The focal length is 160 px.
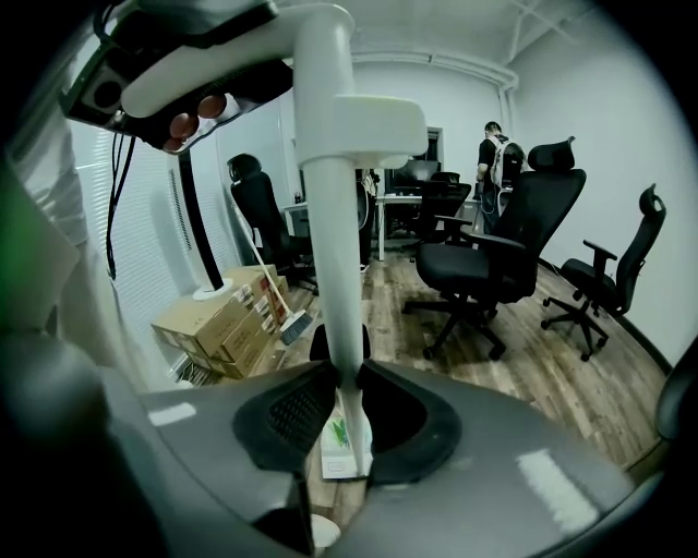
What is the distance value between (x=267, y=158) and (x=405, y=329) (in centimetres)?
222.7

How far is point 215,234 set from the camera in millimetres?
1040

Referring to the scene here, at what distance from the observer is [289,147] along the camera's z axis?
1.995 meters

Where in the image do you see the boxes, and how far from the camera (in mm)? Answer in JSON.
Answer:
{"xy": [219, 316], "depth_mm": 610}

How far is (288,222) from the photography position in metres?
2.049

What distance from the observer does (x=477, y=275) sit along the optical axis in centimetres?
55.0

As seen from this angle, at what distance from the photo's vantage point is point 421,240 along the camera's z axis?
204.0cm

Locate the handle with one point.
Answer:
[326, 218]

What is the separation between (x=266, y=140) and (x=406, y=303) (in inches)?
89.76

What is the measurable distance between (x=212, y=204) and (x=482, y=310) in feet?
6.168

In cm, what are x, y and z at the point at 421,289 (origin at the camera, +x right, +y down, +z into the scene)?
(64.4, 7.7, 136.0)

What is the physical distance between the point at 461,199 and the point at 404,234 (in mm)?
1463

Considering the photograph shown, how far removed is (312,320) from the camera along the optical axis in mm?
1119

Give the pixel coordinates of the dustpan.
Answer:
(338,447)

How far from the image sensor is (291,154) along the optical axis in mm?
2065

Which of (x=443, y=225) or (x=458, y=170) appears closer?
(x=443, y=225)

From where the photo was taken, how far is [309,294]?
4.743 feet

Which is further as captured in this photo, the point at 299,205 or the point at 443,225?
the point at 299,205

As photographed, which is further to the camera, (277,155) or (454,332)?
(277,155)

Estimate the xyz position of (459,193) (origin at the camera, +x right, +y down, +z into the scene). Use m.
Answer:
(1.086, -0.840, 1.310)
